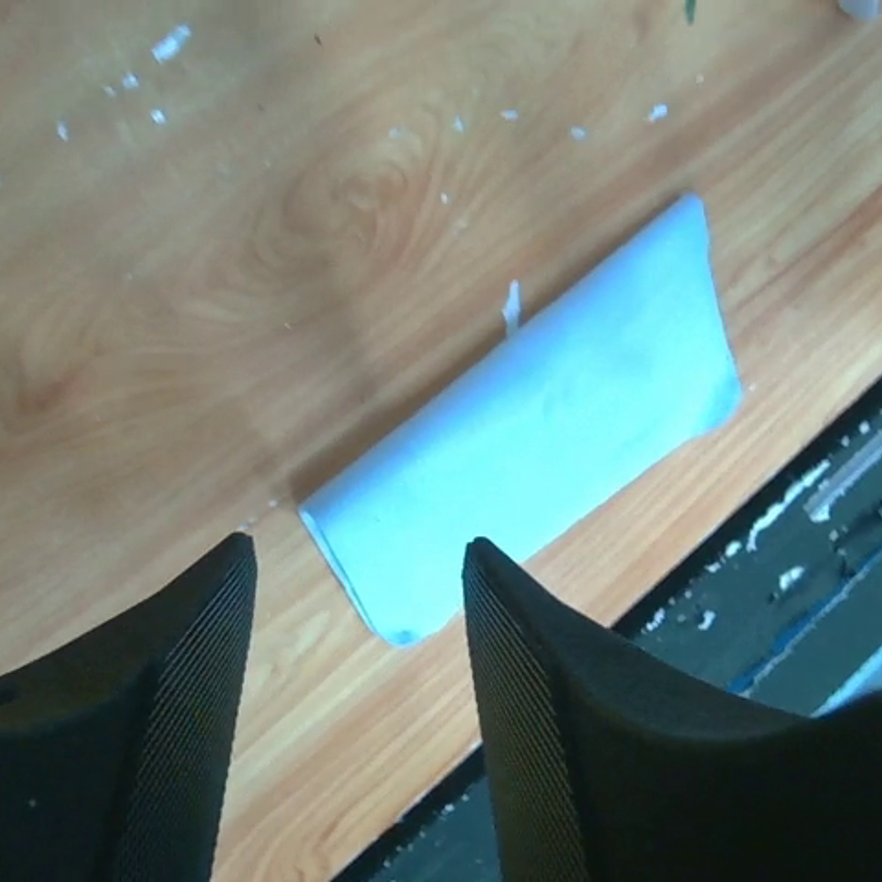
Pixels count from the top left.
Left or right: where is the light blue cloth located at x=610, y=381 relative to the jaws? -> To reach the light blue cloth located at x=610, y=381, the hand has to go right.
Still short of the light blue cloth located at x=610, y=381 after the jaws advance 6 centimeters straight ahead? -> yes
